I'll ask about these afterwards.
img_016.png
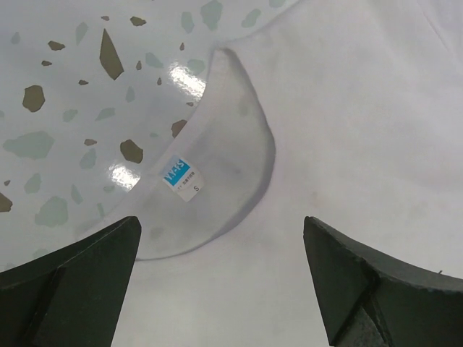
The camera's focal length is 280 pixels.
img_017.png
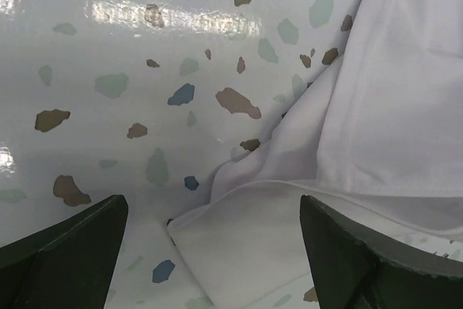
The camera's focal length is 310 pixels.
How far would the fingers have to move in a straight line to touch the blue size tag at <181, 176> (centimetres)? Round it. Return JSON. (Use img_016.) {"value_cm": 8}
